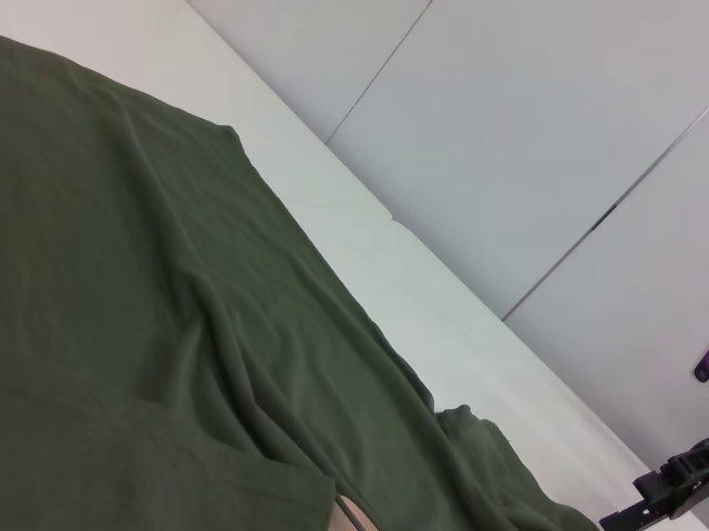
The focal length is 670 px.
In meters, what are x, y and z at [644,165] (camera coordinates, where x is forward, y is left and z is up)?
(0.833, -0.363, 0.128)

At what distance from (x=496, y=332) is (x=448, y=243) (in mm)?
170

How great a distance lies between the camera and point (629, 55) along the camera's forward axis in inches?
32.92

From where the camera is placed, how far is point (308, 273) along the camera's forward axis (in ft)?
1.889

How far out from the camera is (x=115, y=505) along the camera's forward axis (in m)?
0.267

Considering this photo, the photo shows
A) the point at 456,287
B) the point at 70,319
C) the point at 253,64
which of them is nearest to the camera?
the point at 70,319

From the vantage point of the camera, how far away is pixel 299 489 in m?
0.339

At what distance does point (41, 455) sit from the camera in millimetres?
263

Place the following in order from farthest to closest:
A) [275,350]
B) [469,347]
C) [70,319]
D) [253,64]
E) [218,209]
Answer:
[253,64]
[469,347]
[218,209]
[275,350]
[70,319]

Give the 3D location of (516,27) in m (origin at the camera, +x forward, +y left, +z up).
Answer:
(0.900, -0.225, 0.322)

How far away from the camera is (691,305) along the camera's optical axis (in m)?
0.814

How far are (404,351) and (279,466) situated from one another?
0.267m

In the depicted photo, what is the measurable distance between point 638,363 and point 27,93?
28.76 inches

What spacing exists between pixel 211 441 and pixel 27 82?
338 millimetres

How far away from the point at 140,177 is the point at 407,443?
26.9 centimetres

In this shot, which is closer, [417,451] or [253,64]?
[417,451]

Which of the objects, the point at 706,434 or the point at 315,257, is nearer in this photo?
the point at 315,257

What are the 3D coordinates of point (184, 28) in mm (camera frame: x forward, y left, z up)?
(1003, 239, 357)

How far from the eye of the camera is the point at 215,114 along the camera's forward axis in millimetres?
772

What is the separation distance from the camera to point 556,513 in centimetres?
50.9

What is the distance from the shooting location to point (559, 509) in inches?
20.58

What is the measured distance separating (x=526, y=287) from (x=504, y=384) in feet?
0.783

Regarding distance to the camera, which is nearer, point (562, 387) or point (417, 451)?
point (417, 451)
